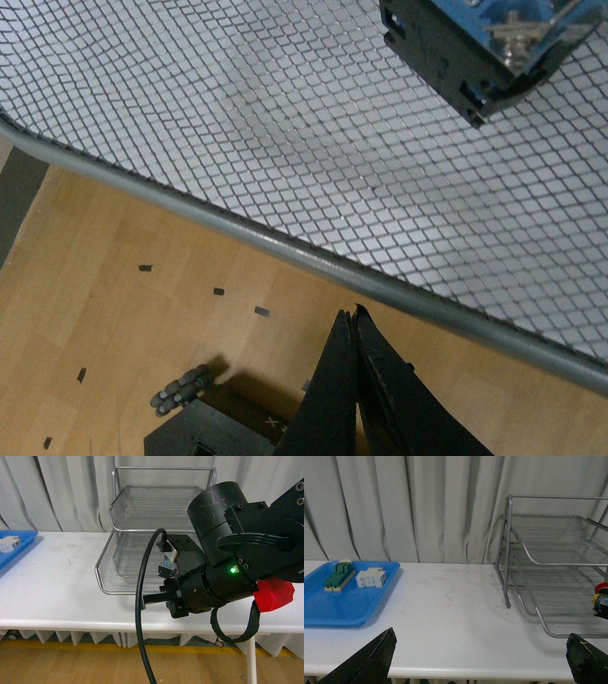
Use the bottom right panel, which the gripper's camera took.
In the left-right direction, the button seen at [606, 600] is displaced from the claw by 26.5 centimeters right.
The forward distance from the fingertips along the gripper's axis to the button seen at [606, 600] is 24.5 centimeters.
